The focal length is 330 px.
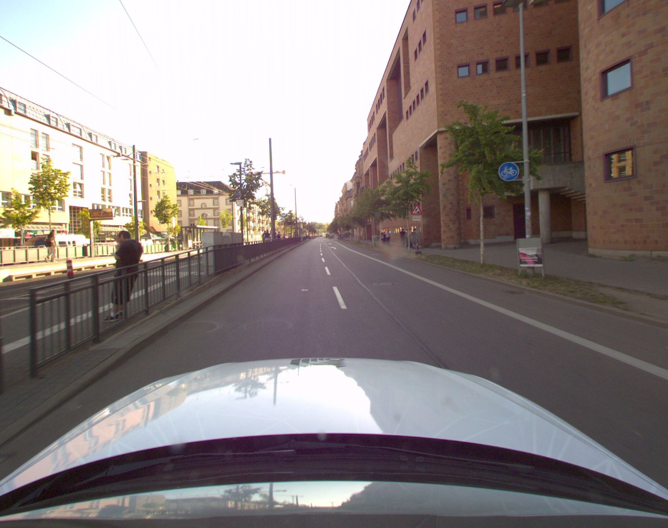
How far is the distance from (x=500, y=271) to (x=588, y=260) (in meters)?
4.53

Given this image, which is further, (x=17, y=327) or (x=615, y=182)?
(x=615, y=182)

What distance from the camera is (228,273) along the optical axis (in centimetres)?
1117

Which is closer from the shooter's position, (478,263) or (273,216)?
(478,263)

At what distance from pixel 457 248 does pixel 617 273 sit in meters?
13.4

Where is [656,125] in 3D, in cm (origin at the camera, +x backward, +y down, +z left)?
(-1222, -492, -1147)

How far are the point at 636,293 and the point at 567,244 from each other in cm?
1361

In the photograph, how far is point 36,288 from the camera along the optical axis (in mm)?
3444

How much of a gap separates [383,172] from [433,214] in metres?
22.1

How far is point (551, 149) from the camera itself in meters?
25.3

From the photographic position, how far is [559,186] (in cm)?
2054

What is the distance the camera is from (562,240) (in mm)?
22255

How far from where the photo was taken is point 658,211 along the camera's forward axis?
12.6 m

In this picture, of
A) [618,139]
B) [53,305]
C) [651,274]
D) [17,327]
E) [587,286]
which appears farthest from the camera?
[618,139]

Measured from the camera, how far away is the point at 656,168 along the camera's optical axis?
12389mm

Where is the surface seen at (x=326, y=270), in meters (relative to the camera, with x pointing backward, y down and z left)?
(-14.43, 0.24, 0.38)

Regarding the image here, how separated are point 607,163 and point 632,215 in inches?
189

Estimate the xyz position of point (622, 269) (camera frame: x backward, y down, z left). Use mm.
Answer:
(-11348, 114, -9200)

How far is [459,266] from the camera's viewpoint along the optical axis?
14723 mm

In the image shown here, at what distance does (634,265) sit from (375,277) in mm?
8750

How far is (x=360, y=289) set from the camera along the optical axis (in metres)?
9.48

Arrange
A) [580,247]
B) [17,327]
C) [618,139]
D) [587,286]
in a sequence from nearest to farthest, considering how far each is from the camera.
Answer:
[17,327]
[587,286]
[618,139]
[580,247]

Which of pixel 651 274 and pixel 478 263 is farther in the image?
pixel 478 263
